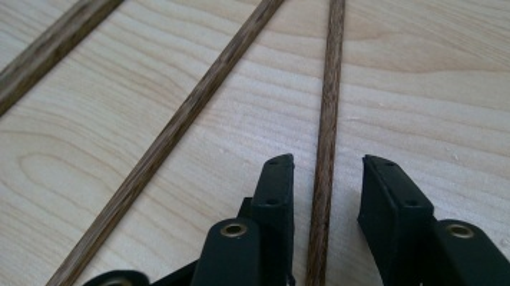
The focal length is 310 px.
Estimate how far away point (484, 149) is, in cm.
12.1
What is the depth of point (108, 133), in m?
0.13
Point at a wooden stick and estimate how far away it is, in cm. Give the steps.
Position in the image: (27, 67)
Edge pixels: (40, 36), (61, 58)
Size in pixels = sqrt((61 - 40)**2 + (58 - 36)**2) = 30 px
True size ~ 1.4 cm
Distance = focal length * true size / size in pixels = 310 * 1.4 / 30 = 14.5 cm
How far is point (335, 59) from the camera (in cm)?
14.1
